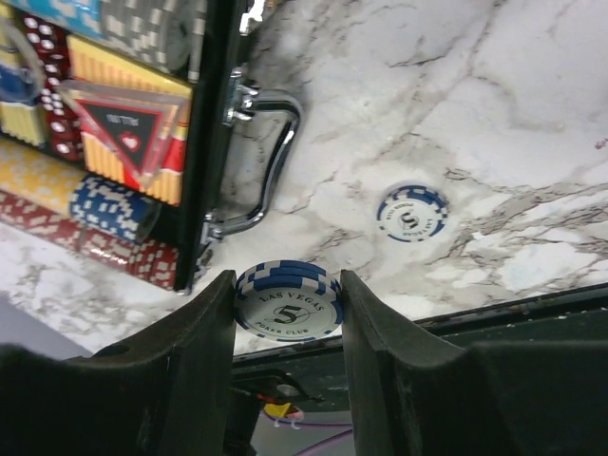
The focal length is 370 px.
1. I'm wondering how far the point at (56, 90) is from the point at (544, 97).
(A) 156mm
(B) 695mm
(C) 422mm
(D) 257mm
D
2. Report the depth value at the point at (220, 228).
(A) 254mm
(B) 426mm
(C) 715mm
A
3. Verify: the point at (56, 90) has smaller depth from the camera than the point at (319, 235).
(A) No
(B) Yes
B
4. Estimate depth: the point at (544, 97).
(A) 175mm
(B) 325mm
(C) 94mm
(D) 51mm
A
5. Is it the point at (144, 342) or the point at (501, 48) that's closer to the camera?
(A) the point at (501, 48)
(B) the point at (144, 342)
B
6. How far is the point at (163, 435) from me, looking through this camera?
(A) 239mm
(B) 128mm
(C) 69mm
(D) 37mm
C
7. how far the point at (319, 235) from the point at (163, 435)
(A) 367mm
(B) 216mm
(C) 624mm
B
